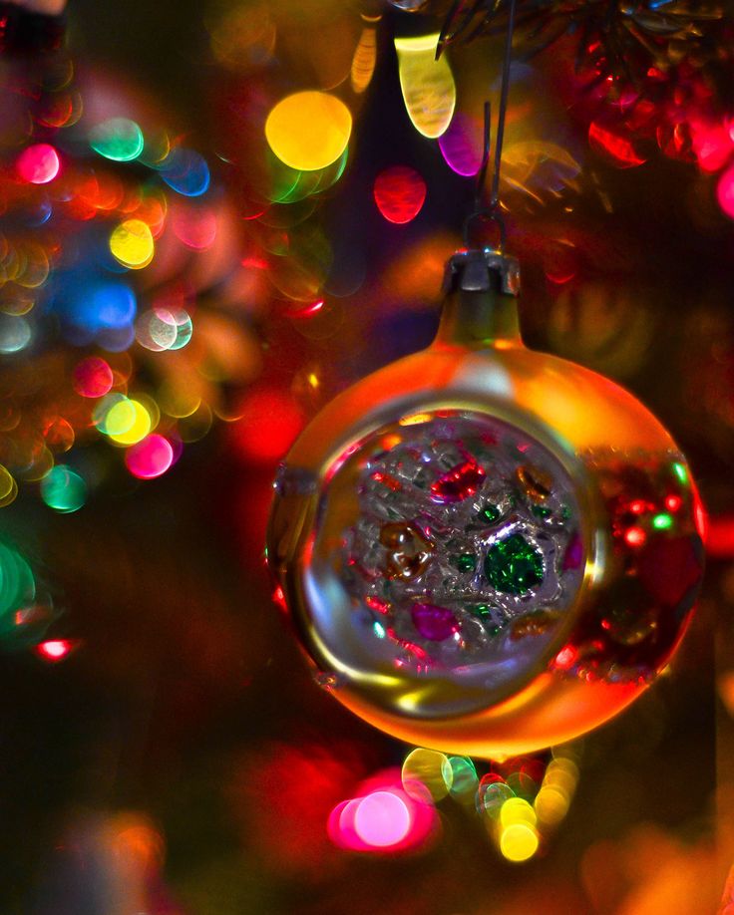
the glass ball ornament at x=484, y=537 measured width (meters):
0.060
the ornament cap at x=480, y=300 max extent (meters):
0.015
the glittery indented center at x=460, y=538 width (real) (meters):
0.036
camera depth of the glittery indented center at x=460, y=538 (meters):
0.187
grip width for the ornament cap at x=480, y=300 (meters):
0.010
